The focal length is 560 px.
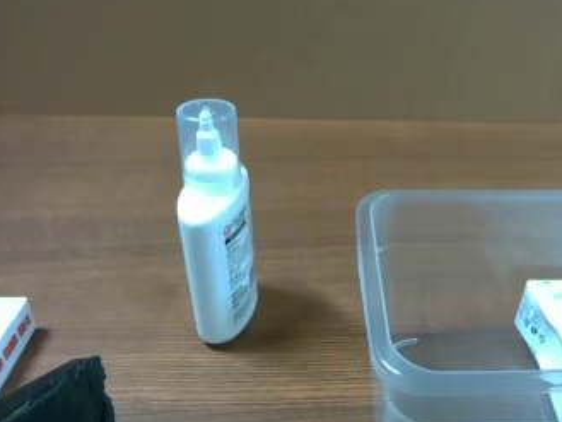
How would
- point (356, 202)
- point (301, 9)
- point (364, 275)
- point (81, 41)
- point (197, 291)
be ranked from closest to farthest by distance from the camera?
1. point (364, 275)
2. point (197, 291)
3. point (356, 202)
4. point (301, 9)
5. point (81, 41)

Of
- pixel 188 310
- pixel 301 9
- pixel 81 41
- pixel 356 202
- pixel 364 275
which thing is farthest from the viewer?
pixel 81 41

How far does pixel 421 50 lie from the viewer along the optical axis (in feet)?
1.872

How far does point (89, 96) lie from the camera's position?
0.638 m

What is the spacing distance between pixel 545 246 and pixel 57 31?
0.522 m

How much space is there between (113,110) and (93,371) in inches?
22.92

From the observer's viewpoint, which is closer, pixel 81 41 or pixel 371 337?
pixel 371 337

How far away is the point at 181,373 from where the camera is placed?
0.329 metres

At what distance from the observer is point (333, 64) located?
1.933 feet

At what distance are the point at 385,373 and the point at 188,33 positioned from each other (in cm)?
47.4

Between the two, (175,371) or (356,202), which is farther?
(356,202)

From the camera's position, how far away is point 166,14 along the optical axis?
0.578 meters

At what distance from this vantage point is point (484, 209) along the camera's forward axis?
0.949ft

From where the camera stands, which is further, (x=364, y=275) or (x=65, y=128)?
(x=65, y=128)

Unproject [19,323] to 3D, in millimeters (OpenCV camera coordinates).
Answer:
(-146, 64, 347)

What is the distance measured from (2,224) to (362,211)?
0.316m

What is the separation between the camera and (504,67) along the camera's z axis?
570 mm

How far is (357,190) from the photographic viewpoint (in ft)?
1.615

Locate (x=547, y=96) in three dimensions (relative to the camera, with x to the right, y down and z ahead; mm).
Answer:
(301, -130, 584)

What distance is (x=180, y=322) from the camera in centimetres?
36.4

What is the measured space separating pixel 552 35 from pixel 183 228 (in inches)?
18.13

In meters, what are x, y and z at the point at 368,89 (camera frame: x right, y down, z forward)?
(0.097, -0.134, 0.601)

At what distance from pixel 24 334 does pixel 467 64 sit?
1.547 feet
